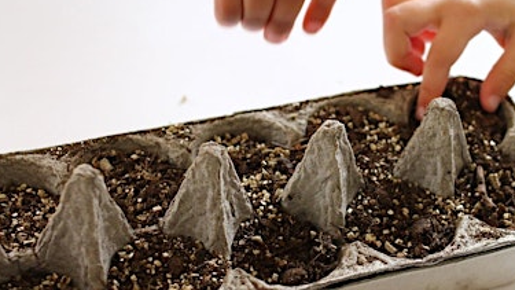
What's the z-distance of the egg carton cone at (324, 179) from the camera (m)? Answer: Roughly 0.537 m from the viewpoint.
